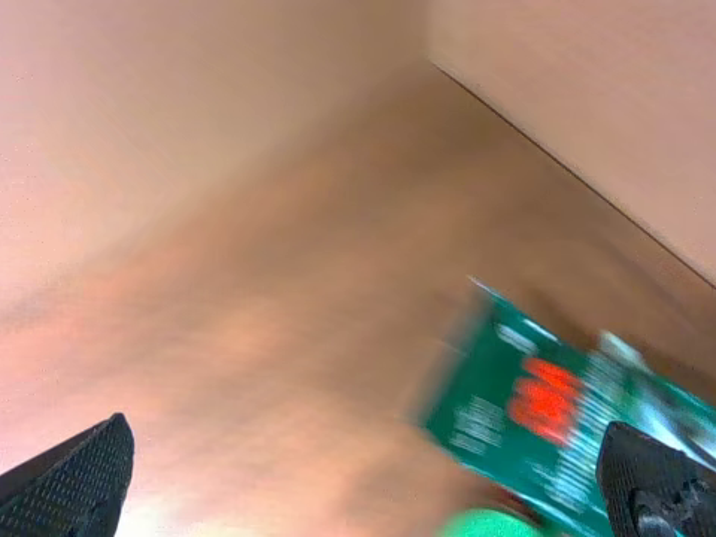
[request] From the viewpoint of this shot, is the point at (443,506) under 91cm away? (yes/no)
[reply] yes
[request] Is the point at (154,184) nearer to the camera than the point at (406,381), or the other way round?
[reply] point at (406,381)
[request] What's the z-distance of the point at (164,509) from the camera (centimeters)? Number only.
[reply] 39.6
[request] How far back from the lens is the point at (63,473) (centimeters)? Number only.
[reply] 7.4
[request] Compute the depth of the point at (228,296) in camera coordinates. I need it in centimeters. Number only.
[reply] 48.5
